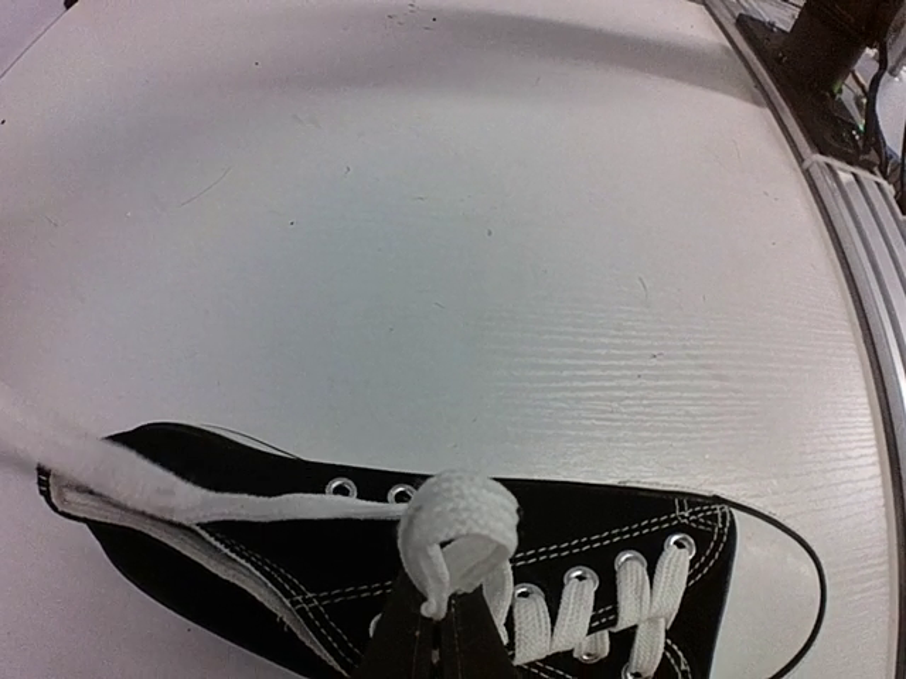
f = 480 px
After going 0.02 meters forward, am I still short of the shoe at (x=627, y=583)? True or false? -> False.
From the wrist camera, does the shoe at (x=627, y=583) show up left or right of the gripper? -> From what I can see, right.
